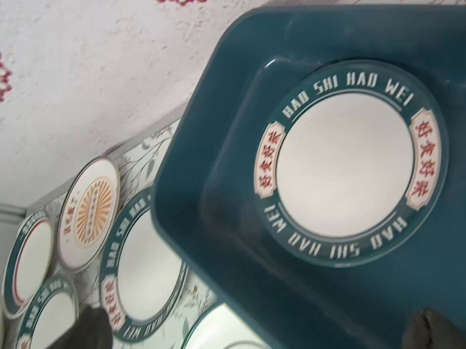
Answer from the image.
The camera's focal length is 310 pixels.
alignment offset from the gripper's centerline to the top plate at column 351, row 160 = right 80mm / down 49mm
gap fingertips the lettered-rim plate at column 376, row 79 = 248mm
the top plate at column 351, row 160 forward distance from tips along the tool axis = 187mm
